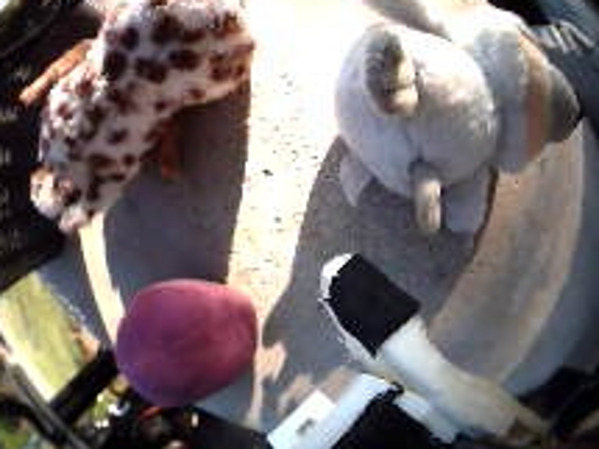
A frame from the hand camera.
Input: which is deeper the spot at pixel (316,344) or the spot at pixel (185,333)
Output: the spot at pixel (316,344)
Input: How far away from the viewer does the spot at pixel (240,174) sit? (Unit: inches)
Output: 5.3 inches
Input: Measure the spot at pixel (224,174) to the spot at pixel (182,394), straight line. (Unit: inches)
Output: 5.5 inches
Input: Depth check: which is nearer the camera, the spot at pixel (115,291) or the spot at pixel (240,140)?
Output: the spot at pixel (240,140)
